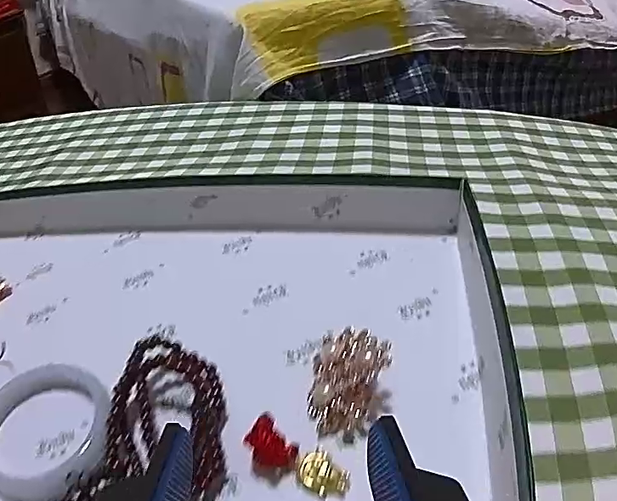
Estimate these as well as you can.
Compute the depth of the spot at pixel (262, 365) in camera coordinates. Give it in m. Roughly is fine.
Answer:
Around 0.23 metres.
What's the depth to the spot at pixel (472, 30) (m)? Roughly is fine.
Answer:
It's 0.67 metres away.
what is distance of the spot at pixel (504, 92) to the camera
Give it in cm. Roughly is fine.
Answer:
That's 76 centimetres.
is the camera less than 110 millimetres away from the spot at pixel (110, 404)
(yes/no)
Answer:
No
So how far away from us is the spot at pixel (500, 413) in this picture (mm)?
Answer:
It's roughly 178 millimetres from the lens.
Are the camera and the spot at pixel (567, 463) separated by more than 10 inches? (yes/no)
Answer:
No
